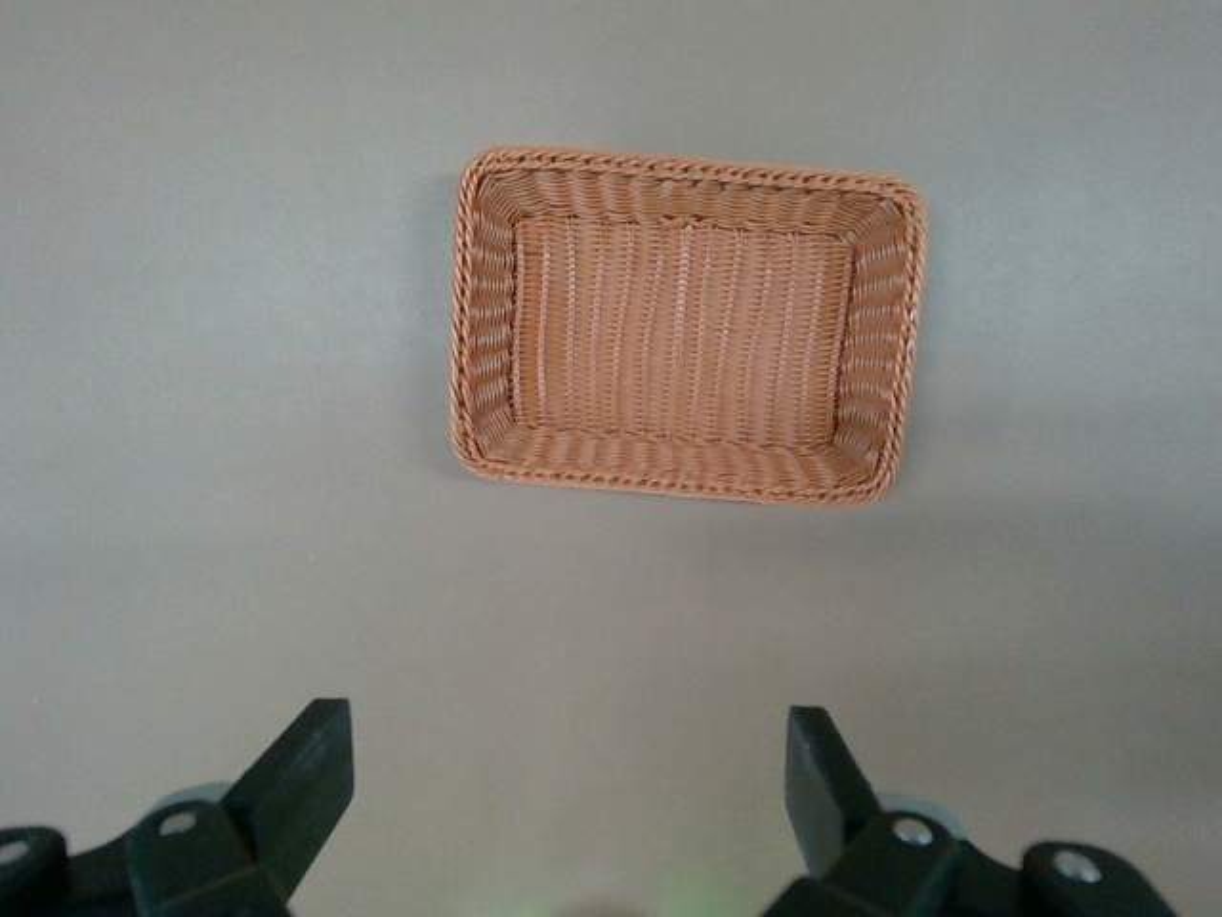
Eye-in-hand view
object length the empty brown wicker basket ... 344 mm
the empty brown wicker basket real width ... 245 mm
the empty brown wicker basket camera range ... 532 mm
